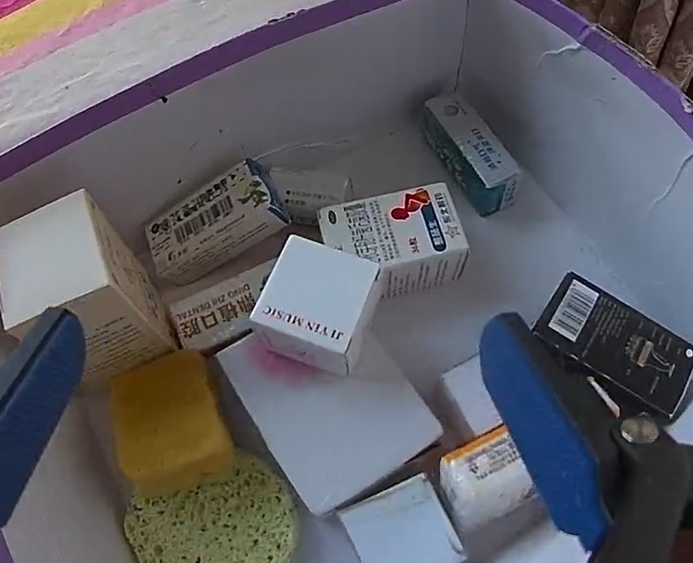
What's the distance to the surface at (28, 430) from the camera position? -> In this image, the depth of the surface at (28, 430) is roughly 83 mm.
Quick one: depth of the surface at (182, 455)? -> The photo places the surface at (182, 455) at a depth of 213 mm.
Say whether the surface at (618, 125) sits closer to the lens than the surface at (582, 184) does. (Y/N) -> Y
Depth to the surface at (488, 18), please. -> As far as I can tell, the surface at (488, 18) is 265 mm from the camera.
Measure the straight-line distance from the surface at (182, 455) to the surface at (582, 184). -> Between the surface at (182, 455) and the surface at (582, 184), the distance is 243 mm.
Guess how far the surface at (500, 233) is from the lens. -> The z-distance from the camera to the surface at (500, 233) is 304 mm.
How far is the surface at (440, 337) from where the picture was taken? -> In this image, the depth of the surface at (440, 337) is roughly 280 mm.
